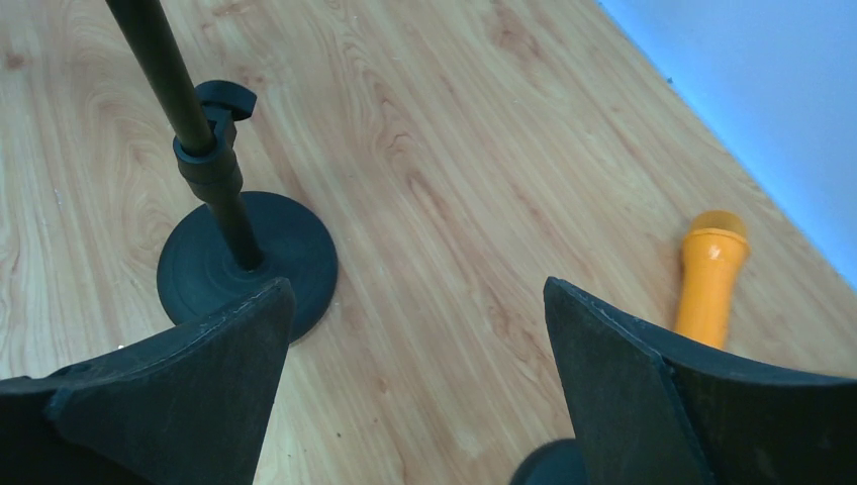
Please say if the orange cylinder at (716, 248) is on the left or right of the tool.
right
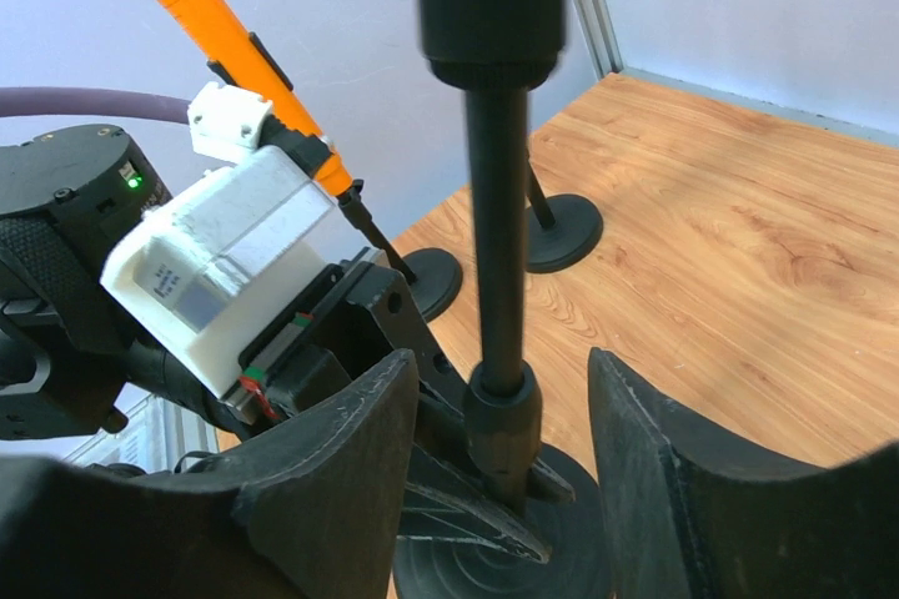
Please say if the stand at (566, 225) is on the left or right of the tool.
right
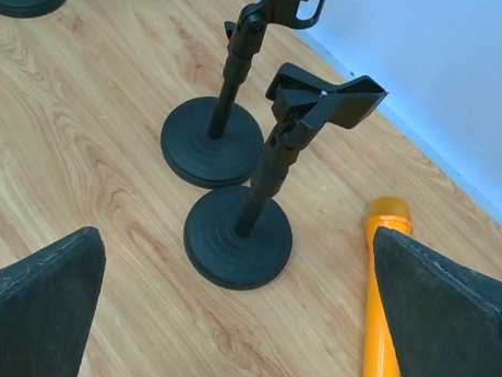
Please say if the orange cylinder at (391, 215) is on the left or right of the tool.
right
